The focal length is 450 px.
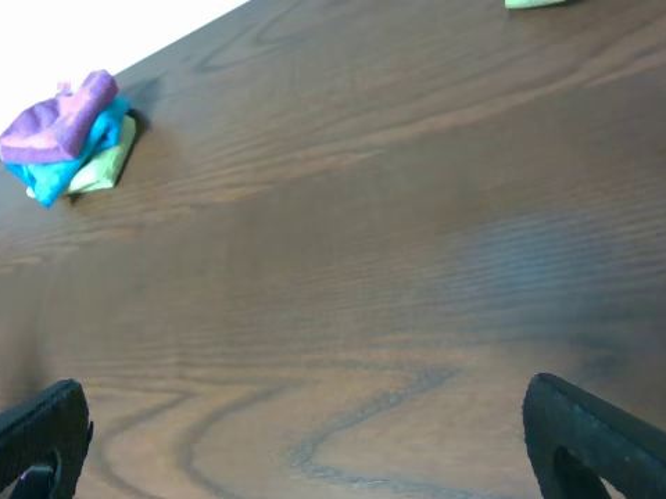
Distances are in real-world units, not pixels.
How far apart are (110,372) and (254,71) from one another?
0.354 meters

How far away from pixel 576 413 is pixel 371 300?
0.745 feet

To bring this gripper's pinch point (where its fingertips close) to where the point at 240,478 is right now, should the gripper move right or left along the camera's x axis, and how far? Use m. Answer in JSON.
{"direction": "left", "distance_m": 0.052}

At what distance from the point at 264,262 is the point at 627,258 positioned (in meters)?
0.242

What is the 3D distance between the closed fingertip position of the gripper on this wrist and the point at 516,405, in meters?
0.185

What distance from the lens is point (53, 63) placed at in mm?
715

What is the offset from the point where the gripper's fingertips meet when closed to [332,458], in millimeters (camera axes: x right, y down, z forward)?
(7, 90, 175)

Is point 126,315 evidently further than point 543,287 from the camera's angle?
Yes

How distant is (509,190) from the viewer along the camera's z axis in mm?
300

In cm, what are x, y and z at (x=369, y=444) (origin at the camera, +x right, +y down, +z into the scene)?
(2.1, 11.3, 26.4)

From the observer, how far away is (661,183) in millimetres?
262

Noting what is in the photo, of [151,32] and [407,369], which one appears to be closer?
[407,369]

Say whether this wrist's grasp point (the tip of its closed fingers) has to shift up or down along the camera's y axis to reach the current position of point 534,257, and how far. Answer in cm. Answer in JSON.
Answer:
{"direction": "up", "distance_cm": 3.0}

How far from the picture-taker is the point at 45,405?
0.077 m

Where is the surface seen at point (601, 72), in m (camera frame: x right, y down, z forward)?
(0.177, -0.118, 0.311)

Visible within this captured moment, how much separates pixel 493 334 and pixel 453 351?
0.024 metres

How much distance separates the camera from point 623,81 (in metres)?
0.301

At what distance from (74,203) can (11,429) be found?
0.575 m

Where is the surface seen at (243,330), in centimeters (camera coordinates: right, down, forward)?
(-6.9, 6.2, 34.3)

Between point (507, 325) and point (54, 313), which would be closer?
point (507, 325)

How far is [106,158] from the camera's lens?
526 millimetres

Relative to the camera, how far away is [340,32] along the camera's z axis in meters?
0.467

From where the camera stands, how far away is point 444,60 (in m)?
0.380

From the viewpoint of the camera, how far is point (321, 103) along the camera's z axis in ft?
1.403

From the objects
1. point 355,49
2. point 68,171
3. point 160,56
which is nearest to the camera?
point 355,49

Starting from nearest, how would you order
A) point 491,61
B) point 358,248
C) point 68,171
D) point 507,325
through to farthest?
point 507,325
point 358,248
point 491,61
point 68,171

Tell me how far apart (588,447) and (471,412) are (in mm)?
182
